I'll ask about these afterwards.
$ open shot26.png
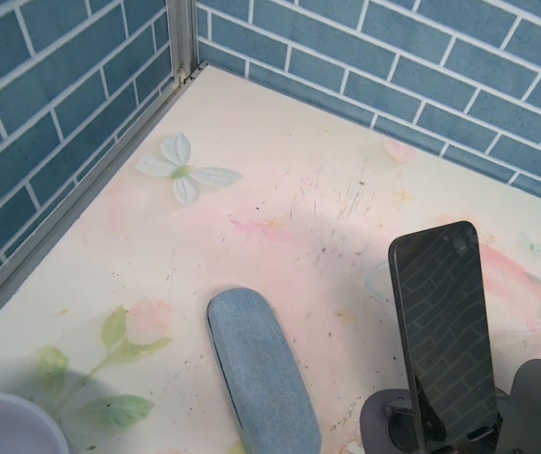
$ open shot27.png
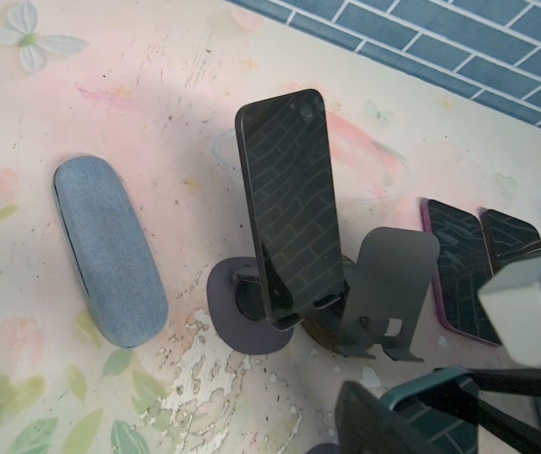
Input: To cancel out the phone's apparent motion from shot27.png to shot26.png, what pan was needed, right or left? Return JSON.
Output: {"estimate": "right"}
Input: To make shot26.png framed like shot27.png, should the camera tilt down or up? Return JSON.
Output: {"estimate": "down"}
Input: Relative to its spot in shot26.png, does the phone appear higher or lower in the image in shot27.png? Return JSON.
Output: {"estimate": "higher"}
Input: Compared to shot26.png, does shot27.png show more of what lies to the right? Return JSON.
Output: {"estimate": "yes"}
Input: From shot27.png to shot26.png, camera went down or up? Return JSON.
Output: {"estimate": "up"}
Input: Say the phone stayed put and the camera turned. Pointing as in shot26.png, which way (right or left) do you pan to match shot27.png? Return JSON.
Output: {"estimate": "right"}
